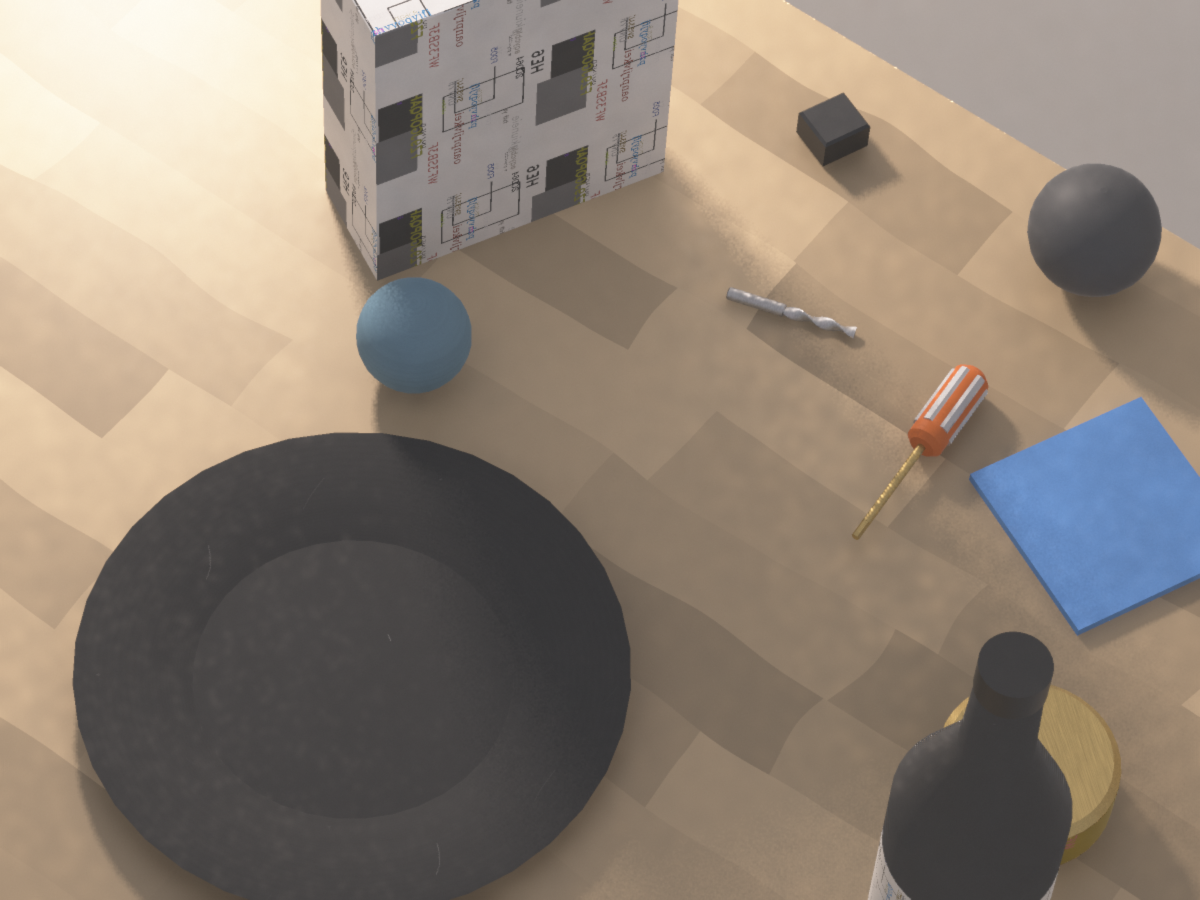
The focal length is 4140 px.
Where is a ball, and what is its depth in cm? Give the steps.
Location: (1094, 230)
Edges: (1035, 259), (1154, 200)
Size in the image = sqrt((1154 - 1035)^2 + (259 - 200)^2) = 133 px
Physical size: about 6.5 cm
Distance = focal length * physical size / size in the image = 4140 * 6.5 / 133 = 202.3 cm
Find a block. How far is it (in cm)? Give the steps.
Location: (833, 129)
Edges: (804, 142), (861, 116)
Size in the image = sqrt((861 - 804)^2 + (142 - 116)^2) = 63 px
Physical size: about 3.2 cm
Distance = focal length * physical size / size in the image = 4140 * 3.2 / 63 = 210.3 cm
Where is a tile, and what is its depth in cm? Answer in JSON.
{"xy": [1101, 513], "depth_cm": 201.0}
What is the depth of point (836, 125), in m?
2.115
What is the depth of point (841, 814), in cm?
192.0
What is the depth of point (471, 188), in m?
2.047
